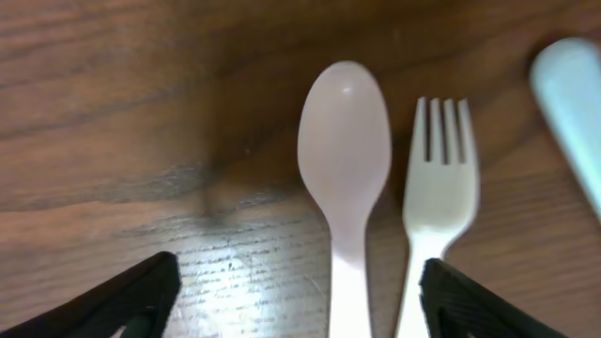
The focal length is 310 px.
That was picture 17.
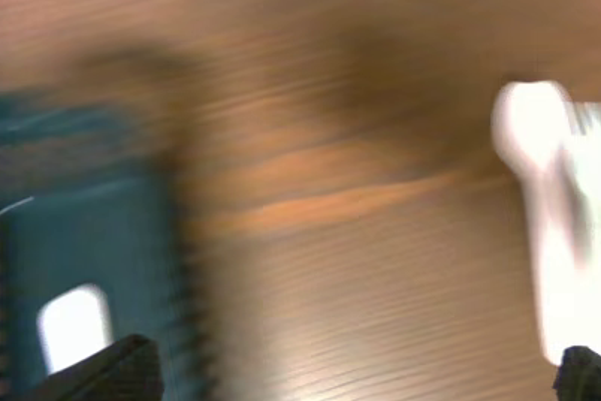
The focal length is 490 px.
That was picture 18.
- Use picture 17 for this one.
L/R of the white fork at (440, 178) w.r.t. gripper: Right
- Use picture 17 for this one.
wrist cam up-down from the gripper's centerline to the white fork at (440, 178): 0.8 inches up
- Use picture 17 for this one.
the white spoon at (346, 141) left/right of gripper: Right
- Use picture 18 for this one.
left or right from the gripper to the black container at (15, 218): Left
